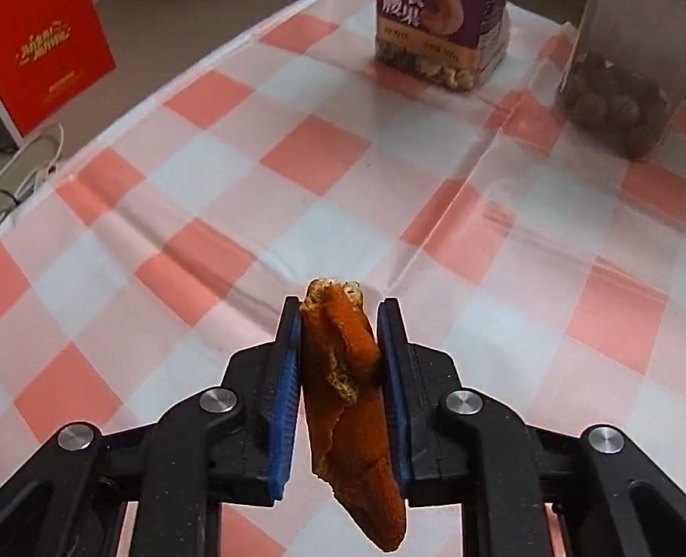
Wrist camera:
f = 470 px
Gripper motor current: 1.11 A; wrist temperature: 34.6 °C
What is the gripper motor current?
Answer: The gripper motor current is 1.11 A.
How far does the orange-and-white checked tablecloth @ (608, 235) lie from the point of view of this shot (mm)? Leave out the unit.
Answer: 259
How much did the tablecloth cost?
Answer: Can't tell from the photo.
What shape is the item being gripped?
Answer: It is long and irregular, tapering towards its lower end.
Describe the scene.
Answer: A black gripper with blue pads holds an orange-brown item over a table with a checked cloth. Two food containers stand at the far side of the table. A red item and some cables are visible beyond the table's edge on the left.
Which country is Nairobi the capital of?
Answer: Kenya
